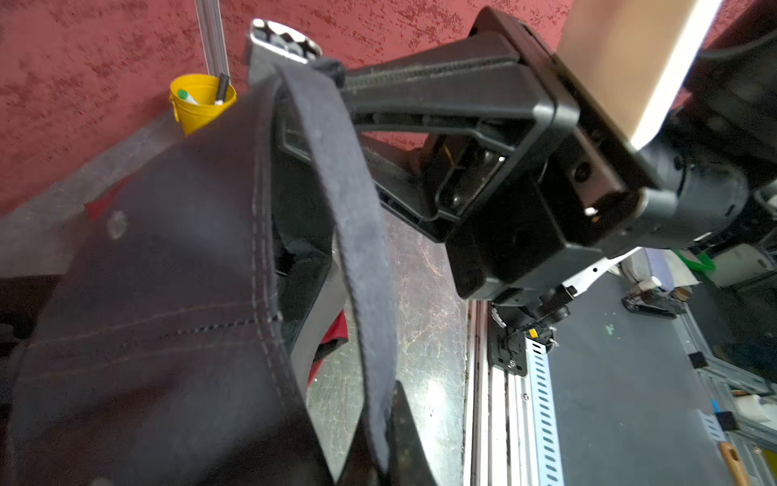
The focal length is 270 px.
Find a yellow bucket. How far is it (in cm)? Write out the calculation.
Position in the image: (200, 85)
Edge pixels: (174, 112), (217, 83)
Span in pixels = √((217 - 174)² + (112 - 83)²) = 52 px
True span ≈ 9.2 cm
Distance from the camera = focal length · true span / span in pixels = 270 · 9.2 / 52 = 47.8 cm
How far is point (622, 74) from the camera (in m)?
0.079
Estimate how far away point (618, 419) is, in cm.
47.7
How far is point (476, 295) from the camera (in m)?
0.110
